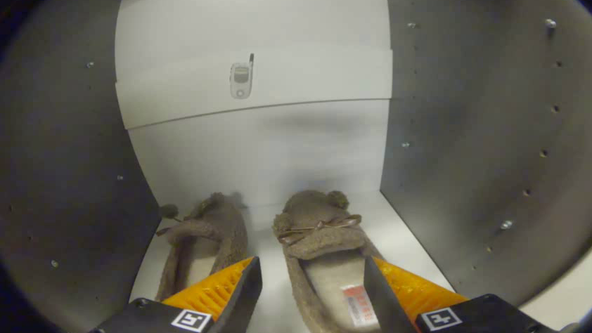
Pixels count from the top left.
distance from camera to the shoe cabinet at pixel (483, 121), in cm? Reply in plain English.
The shoe cabinet at pixel (483, 121) lies at roughly 12.0cm from the camera.

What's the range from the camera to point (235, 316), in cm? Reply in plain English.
The range from the camera to point (235, 316) is 8.3cm.

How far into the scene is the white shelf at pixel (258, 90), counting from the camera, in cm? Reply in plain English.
The white shelf at pixel (258, 90) appears at a camera distance of 24.8cm.

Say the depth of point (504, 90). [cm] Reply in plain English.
The range from the camera to point (504, 90) is 9.3cm.

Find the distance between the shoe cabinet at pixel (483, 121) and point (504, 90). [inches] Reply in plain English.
The vector from the shoe cabinet at pixel (483, 121) to point (504, 90) has a length of 1.3in.

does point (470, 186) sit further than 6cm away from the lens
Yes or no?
Yes

